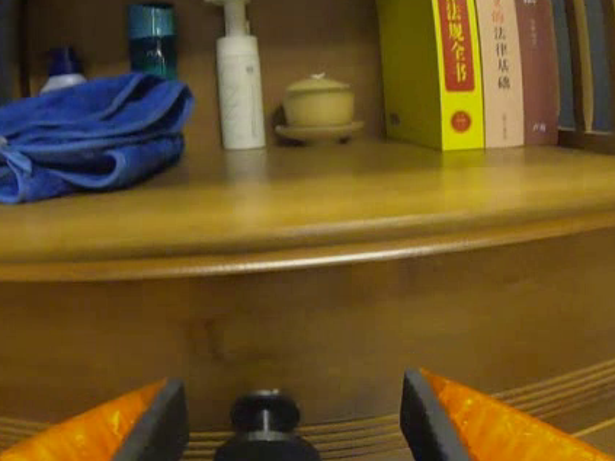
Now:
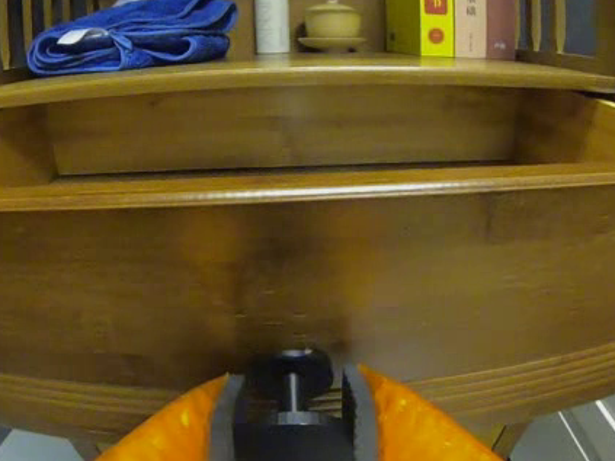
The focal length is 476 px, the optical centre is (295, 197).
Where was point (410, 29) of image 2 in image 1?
[423, 112]
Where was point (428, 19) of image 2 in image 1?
[450, 98]
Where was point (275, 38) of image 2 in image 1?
[246, 128]
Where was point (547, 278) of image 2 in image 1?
moved
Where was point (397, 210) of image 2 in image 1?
moved
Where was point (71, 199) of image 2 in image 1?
moved
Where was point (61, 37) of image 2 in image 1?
out of view
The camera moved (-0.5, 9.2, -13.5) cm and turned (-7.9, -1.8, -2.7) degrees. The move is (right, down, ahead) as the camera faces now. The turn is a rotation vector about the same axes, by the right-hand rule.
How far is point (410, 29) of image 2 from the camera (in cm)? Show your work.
Same point in image 1: (423, 112)
Lens distortion: too large to triangulate
Depth by eye ~ 52.5 cm
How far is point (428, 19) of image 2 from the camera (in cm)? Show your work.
Same point in image 1: (450, 98)
Lens distortion: too large to triangulate
Depth by eye ~ 48.1 cm
